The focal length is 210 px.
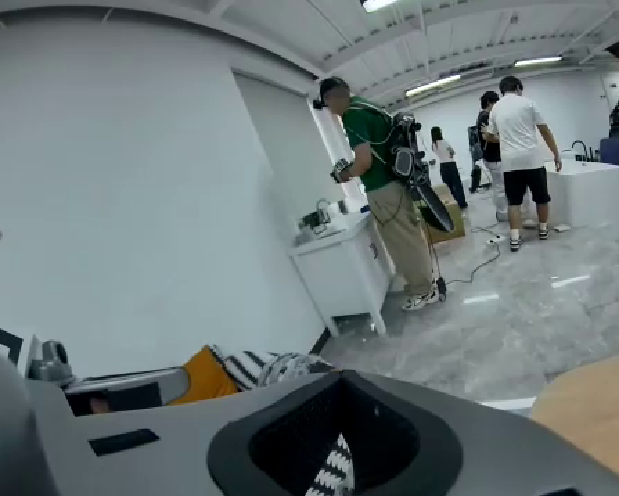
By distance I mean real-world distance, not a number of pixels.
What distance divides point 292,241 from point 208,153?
31.79 inches

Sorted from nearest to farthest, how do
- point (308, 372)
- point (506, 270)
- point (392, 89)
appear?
1. point (308, 372)
2. point (506, 270)
3. point (392, 89)

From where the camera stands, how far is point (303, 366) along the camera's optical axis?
595 millimetres

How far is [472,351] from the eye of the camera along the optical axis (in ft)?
2.71

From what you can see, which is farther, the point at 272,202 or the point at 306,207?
the point at 306,207

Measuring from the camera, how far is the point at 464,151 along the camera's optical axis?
12.556 feet

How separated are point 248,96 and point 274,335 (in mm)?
2114

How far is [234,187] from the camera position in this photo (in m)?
1.28

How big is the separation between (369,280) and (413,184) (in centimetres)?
67.4

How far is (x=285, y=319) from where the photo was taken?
1320 millimetres

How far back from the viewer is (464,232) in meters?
2.20

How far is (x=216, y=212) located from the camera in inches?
45.11

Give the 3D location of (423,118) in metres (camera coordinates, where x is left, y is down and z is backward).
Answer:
(-2.522, -3.121, -4.115)

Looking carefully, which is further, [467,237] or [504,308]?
[467,237]

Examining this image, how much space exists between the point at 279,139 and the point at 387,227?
1433 millimetres

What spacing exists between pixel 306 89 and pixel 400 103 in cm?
300.4

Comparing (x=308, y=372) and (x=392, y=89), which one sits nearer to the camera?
(x=308, y=372)

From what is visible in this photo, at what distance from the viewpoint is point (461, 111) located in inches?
139.27

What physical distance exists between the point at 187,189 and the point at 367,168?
100.2 centimetres

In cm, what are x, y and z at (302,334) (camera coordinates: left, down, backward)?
(5.9, 60.1, -138.8)

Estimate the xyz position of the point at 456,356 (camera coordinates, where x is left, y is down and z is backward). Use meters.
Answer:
(-0.778, 0.577, -0.860)

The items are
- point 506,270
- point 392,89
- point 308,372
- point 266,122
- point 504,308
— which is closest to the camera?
point 308,372

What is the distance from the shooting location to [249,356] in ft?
2.61
